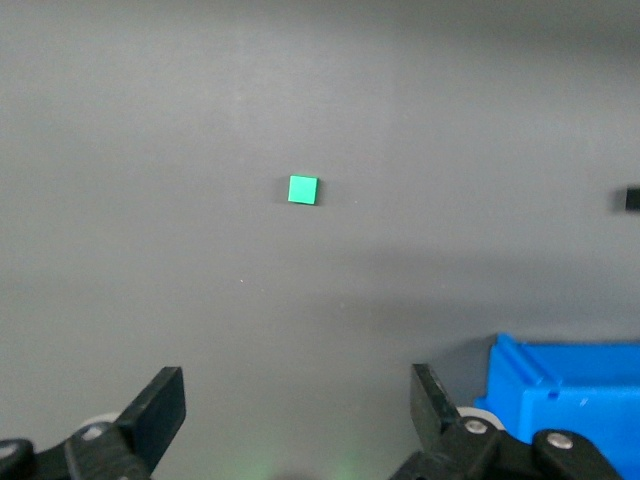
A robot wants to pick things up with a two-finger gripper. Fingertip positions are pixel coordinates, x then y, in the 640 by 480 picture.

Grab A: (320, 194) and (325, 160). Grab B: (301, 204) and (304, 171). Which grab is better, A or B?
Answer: B

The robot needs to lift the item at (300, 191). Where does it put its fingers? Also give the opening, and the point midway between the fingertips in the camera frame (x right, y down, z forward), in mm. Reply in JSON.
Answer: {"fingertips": [[284, 185], [323, 191]], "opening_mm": 56, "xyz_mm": [-27, -80, 552]}

